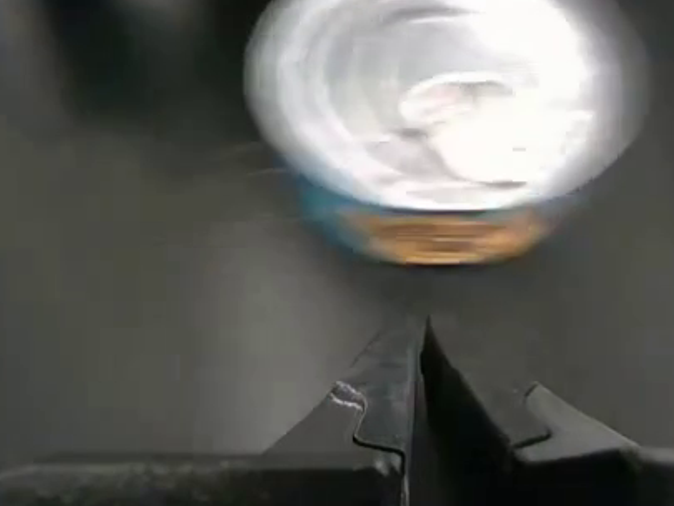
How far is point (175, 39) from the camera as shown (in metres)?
0.18

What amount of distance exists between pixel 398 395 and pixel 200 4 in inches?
6.63

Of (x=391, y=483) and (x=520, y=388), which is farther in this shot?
(x=520, y=388)

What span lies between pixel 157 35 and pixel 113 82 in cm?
2.3

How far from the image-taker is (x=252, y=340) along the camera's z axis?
13.7 centimetres

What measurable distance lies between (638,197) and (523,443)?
0.368 ft

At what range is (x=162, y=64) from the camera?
0.18m

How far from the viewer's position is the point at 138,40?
18.5 cm

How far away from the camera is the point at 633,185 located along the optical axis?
0.477 feet

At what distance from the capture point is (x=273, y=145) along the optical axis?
16.2 centimetres

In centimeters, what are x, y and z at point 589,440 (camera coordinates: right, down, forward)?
(2.8, 2.1, 5.9)

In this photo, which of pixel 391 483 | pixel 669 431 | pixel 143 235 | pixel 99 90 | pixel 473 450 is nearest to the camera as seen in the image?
pixel 391 483

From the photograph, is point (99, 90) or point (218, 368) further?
point (99, 90)

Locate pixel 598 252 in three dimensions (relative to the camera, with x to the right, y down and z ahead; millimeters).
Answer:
(69, 0, 138)

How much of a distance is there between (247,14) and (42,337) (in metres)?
0.12

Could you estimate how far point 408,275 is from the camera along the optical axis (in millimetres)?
140

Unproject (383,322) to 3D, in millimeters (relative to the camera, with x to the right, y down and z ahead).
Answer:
(12, 17, 136)

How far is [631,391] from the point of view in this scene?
0.12 metres

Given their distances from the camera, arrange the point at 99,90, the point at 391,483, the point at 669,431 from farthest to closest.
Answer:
the point at 99,90, the point at 669,431, the point at 391,483

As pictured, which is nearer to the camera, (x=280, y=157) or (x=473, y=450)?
(x=473, y=450)

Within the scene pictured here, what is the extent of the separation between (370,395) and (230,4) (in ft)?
0.54

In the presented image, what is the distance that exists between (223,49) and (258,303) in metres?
0.09

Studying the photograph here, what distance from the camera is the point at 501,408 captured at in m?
0.07
